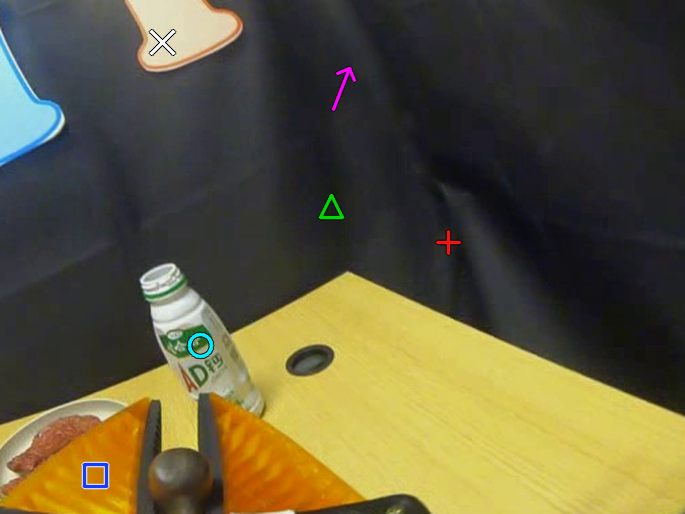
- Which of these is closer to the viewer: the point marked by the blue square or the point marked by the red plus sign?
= point marked by the blue square
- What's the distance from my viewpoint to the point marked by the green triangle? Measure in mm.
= 670
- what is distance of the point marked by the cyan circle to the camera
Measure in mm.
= 336
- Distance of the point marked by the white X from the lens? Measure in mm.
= 502
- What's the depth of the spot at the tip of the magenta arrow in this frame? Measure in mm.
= 650
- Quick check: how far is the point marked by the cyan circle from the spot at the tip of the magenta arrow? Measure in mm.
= 540
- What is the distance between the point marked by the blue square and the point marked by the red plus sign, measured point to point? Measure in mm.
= 737
